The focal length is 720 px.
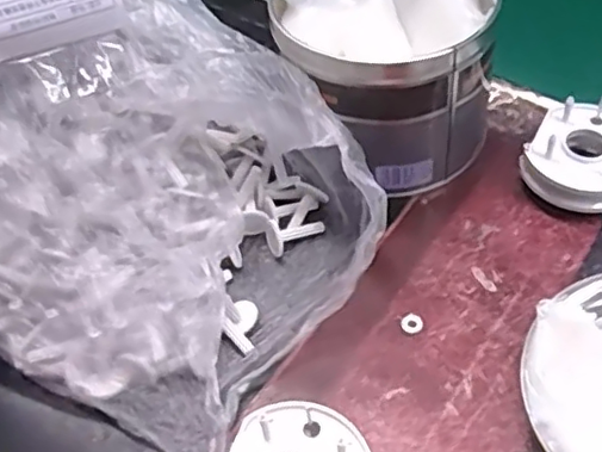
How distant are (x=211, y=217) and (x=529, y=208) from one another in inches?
7.22

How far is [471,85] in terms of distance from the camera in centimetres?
37.9

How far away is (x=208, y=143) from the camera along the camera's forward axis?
419 millimetres

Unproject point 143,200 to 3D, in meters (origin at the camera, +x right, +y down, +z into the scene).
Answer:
(-0.081, -0.014, 0.389)

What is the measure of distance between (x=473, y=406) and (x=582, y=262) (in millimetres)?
107

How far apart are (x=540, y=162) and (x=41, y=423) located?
0.962ft

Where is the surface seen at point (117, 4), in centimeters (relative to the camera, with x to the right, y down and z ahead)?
(-9.6, -11.9, 38.6)

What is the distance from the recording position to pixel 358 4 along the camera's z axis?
1.470 ft

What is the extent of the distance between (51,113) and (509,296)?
0.831 ft

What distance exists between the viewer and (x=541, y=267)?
0.39m

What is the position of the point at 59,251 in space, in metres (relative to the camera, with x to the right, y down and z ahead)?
(-0.116, 0.011, 0.364)

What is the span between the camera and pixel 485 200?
0.42 metres

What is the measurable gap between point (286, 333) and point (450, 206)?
0.13m

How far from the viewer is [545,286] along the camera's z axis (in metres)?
0.38

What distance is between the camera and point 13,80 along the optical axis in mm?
377

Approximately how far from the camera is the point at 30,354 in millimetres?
365

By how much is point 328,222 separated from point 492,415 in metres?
0.14

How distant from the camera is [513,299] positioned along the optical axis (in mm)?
373
